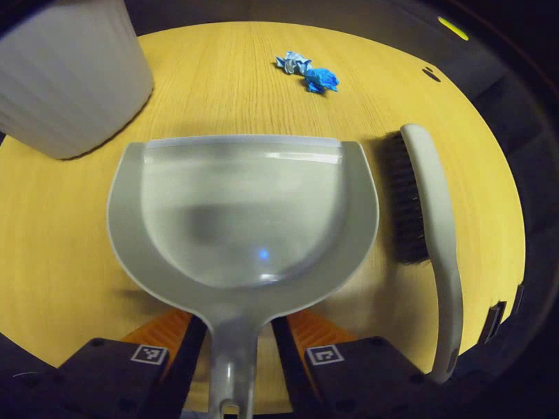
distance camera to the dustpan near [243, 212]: 167 millimetres
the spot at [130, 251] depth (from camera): 118 millimetres
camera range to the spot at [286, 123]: 209 millimetres
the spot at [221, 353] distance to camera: 88 millimetres
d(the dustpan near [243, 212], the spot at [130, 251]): 89 millimetres
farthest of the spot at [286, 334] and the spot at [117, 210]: The spot at [117, 210]
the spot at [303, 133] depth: 208 millimetres
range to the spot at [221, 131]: 196 millimetres
